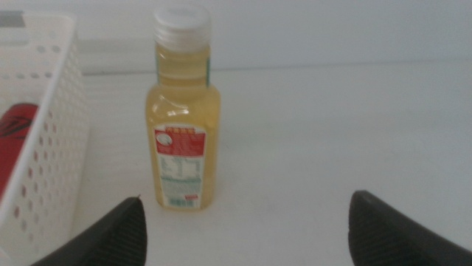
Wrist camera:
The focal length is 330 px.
(1) how far forward must the claw go to be level with the bottle at [182, 100]
(in centimetres) No need to be exact.
Solution: 14 cm
(2) So is the bottle at [182, 100] left of the fingers, or right of them?
Solution: left
(3) alignment move for the white perforated basket at [40, 72] in centimetres? No need to be exact.
Solution: left 22 cm, up 0 cm
(4) If we only count the gripper's forward direction, how far is the red can at [17, 118] from the fingertips in centimetres? No need to be exact.
Solution: 23 cm
